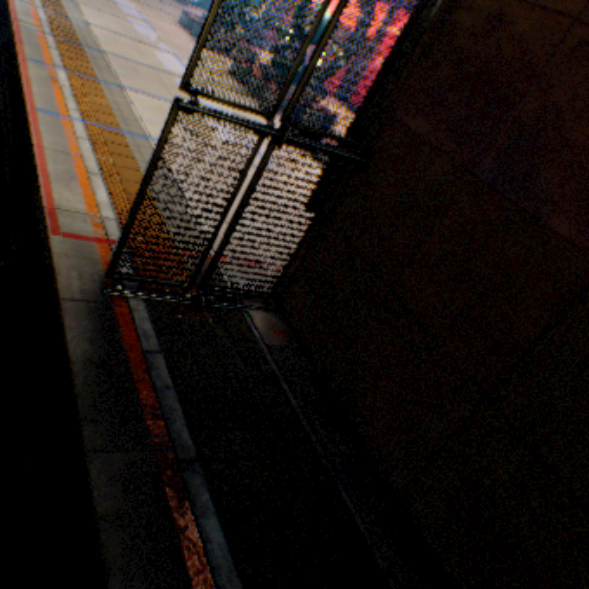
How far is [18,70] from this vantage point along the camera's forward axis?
11.3m

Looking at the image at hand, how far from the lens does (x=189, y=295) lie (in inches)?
276

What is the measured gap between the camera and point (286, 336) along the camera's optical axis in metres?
7.50

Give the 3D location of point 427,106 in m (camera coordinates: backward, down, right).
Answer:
(-6.20, -2.07, 1.40)

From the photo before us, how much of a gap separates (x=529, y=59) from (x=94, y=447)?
523cm

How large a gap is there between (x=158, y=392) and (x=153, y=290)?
171 cm

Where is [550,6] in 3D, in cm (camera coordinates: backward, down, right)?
(-521, -262, 226)

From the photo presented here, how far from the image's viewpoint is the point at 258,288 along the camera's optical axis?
7.75 meters

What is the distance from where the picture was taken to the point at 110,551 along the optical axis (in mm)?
4081

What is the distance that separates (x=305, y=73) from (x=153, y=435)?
4028 millimetres

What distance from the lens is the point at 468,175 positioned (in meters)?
5.71

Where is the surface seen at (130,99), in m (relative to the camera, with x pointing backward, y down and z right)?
(-12.50, -4.68, -3.96)

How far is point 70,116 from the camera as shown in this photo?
33.0 ft

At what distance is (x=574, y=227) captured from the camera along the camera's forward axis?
4.91m

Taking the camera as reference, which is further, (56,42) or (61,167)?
(56,42)

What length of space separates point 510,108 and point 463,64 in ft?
2.67

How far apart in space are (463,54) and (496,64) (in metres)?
0.45

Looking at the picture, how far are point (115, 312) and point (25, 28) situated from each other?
11.5 metres

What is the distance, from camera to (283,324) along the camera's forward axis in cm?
770
